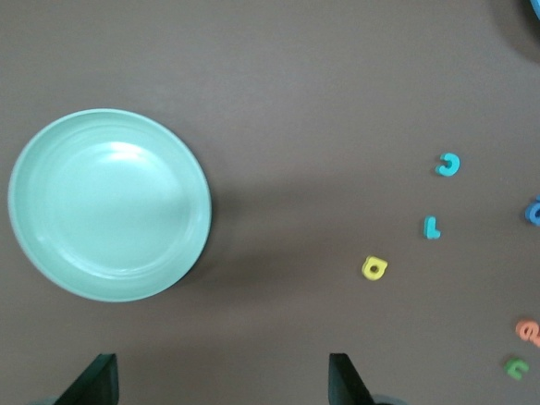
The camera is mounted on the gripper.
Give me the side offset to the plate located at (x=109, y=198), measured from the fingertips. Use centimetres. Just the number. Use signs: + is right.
-13.5

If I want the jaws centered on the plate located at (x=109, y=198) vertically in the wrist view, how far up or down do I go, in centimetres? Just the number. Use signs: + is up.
7.2

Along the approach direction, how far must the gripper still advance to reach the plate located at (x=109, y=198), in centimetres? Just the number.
22.0

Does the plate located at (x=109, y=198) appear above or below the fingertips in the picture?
above

